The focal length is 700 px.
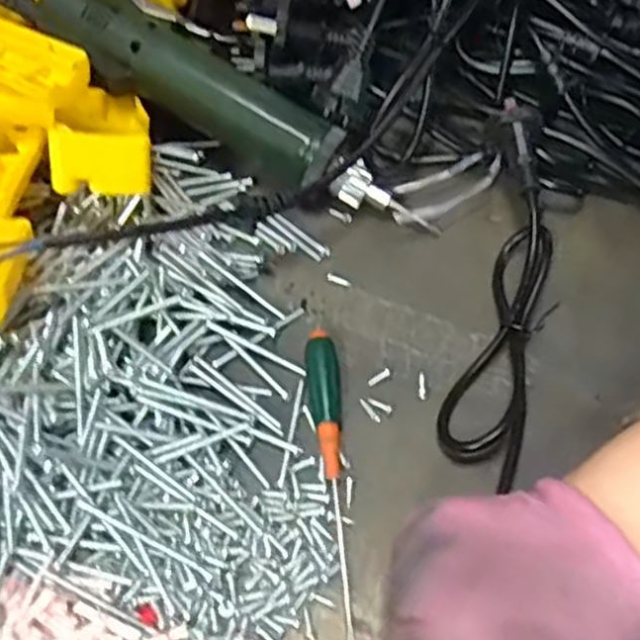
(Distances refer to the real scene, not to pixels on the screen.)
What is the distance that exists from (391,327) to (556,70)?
18.5 centimetres

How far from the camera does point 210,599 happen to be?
298 mm

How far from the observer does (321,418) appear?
1.117 ft

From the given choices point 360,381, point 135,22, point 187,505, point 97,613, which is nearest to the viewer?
point 97,613

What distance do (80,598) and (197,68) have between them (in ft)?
0.927

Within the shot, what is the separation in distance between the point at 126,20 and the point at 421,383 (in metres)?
0.261

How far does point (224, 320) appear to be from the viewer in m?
0.370

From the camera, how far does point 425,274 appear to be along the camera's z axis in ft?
1.307

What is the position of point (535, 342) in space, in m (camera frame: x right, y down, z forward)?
(0.117, 0.012, 0.373)

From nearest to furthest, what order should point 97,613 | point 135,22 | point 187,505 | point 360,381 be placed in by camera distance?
point 97,613
point 187,505
point 360,381
point 135,22

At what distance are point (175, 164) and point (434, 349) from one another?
19.3cm

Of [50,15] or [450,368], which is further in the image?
[50,15]

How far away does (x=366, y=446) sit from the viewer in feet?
1.117

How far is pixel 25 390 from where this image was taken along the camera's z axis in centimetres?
31.9

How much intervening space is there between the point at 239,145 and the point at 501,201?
0.159m

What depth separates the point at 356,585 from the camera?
12.07 inches

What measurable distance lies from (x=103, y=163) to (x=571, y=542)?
10.13 inches

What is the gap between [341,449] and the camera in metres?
0.339

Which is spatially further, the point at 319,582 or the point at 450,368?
the point at 450,368

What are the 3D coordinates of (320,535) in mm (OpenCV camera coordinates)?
(0, 99, 315)

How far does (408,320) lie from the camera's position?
0.380m

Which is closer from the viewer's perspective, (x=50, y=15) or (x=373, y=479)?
(x=373, y=479)

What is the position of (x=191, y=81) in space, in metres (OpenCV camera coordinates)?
(-0.071, -0.132, 0.404)
